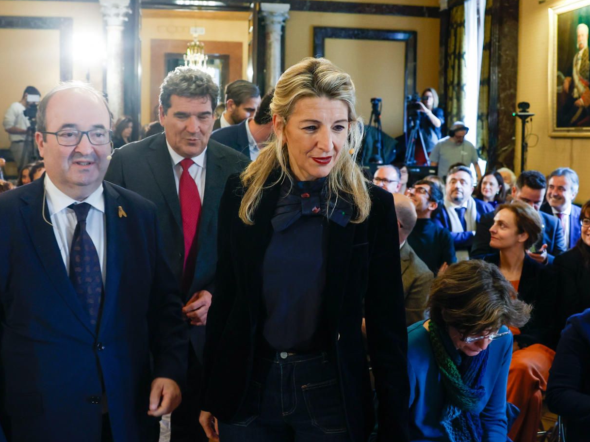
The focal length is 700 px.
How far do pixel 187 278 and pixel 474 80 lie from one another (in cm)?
865

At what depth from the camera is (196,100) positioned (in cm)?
235

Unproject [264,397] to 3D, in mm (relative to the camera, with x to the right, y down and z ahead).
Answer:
(-69, 398, 1587)

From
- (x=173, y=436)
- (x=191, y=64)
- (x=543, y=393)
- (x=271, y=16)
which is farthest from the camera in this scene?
(x=191, y=64)

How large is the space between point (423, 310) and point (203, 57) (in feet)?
36.5

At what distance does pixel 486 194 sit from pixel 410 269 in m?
3.19

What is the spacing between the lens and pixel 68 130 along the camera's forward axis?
164cm

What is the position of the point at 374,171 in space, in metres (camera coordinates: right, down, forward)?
(0.85, -0.53, 7.48)

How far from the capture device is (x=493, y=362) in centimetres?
217

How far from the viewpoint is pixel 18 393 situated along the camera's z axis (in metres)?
1.61

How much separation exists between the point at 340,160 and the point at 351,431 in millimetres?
605

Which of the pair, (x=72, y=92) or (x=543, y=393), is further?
(x=543, y=393)

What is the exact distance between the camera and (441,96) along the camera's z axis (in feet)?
35.8

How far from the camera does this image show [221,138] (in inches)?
143

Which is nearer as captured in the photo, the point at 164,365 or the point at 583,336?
the point at 164,365

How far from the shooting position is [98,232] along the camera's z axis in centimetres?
174

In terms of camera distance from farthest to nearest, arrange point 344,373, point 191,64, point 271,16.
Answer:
point 191,64, point 271,16, point 344,373

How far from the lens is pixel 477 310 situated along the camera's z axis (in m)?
2.08

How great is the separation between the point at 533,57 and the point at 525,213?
5.48 metres

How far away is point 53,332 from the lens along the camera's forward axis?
1.62 meters

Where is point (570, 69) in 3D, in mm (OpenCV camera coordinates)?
(3002, -1659, 7647)

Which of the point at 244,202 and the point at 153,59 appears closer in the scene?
the point at 244,202

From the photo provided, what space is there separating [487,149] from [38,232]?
8.18m
